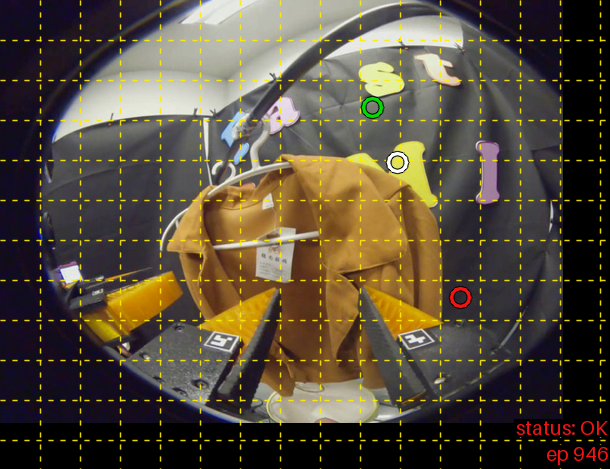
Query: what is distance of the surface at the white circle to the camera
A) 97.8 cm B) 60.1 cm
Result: B
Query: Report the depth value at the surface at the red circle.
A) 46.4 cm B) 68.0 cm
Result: A
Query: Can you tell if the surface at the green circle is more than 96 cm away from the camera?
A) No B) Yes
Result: A
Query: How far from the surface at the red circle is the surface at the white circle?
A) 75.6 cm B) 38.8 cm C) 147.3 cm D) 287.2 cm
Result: A
